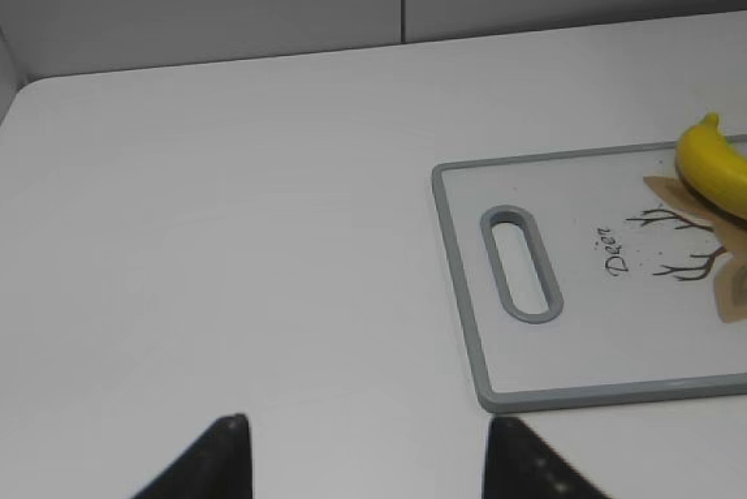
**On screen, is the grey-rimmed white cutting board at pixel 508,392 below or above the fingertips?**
above

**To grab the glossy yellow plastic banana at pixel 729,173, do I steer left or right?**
right

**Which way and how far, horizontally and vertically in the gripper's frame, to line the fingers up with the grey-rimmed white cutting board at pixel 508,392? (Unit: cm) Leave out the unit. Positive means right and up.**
8.7, -11.5

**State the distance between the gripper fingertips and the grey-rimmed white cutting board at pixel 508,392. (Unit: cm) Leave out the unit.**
27.5

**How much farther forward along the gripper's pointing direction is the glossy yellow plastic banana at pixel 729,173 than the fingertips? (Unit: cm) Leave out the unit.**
34.5

